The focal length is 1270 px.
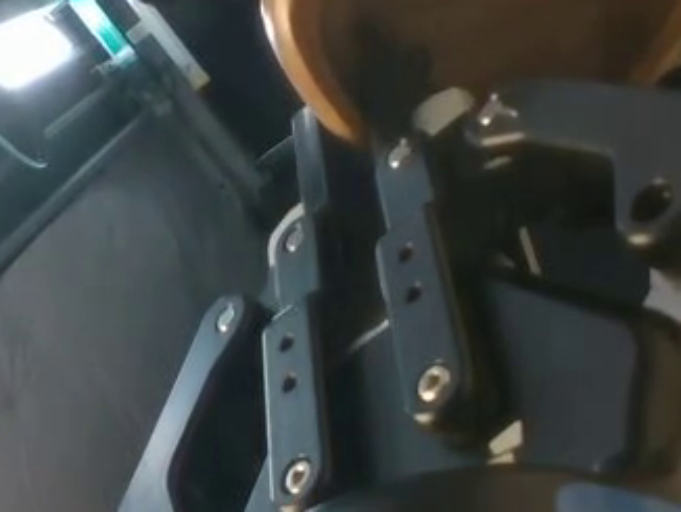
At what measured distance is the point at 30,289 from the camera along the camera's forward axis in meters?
3.16

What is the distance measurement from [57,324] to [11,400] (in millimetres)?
382

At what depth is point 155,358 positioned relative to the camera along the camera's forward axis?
11.613 feet

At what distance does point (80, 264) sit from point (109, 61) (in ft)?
3.93

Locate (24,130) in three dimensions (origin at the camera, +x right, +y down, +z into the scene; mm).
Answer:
(-897, -357, 3555)

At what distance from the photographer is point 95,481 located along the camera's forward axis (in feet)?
9.66

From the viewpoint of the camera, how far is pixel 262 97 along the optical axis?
4804mm

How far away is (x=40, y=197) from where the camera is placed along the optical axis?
11.456 ft

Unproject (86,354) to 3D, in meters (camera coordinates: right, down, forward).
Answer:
(-0.653, 0.253, 3.226)

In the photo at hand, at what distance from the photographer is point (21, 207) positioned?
337.5 centimetres

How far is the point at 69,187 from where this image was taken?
3656mm

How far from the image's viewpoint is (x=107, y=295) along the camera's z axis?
348.7cm

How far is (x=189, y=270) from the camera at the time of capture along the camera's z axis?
405.4 cm

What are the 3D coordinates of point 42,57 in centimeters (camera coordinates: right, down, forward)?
(-94.5, -63.3, 399.5)

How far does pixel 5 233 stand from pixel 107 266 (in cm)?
41.2
